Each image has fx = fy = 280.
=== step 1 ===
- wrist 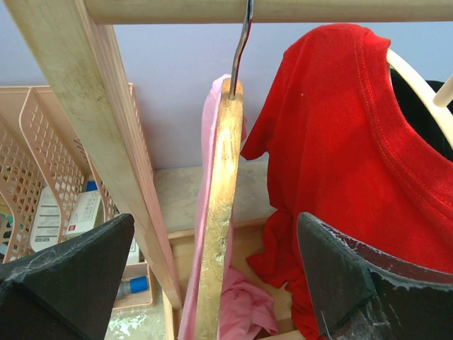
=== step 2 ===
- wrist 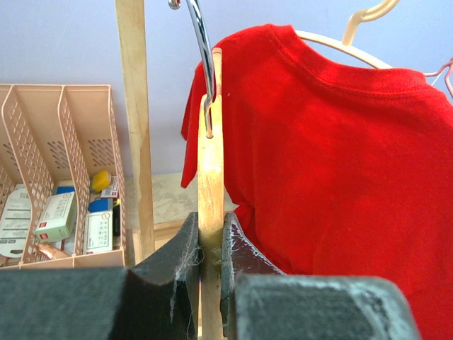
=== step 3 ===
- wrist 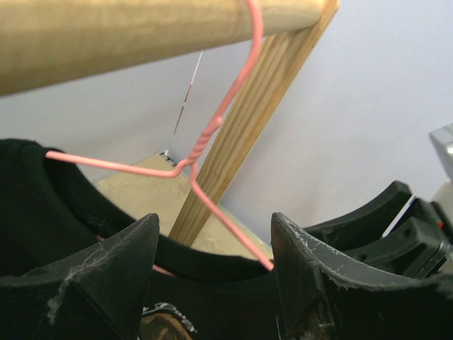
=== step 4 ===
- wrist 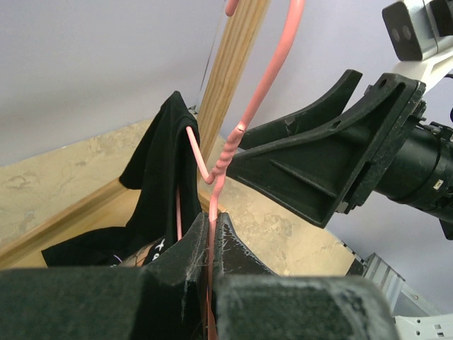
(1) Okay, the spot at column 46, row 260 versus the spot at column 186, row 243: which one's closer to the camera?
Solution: The spot at column 186, row 243
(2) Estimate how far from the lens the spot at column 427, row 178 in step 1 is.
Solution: Approximately 16.4 cm
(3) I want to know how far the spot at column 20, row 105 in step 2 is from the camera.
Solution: Approximately 50.7 cm
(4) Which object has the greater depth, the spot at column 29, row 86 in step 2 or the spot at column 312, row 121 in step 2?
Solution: The spot at column 29, row 86 in step 2
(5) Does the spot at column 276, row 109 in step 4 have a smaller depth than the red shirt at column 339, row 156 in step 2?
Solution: No
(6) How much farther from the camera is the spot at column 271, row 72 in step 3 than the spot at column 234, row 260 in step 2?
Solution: 20.6 cm
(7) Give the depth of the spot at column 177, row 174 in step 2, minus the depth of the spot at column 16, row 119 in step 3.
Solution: 34.1 cm
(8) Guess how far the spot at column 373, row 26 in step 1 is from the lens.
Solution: Approximately 47.9 cm
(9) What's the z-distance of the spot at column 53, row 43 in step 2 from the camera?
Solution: Approximately 47.1 cm
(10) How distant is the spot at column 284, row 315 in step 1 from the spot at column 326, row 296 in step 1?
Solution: Approximately 49.2 cm
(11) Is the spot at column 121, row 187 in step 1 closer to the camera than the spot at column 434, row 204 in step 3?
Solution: Yes
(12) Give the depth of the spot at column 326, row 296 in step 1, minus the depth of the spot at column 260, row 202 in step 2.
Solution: -40.4 cm
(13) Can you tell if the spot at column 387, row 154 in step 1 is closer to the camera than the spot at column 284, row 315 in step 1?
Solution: Yes
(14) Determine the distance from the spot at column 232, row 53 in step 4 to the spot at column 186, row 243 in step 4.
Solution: Approximately 37.5 cm
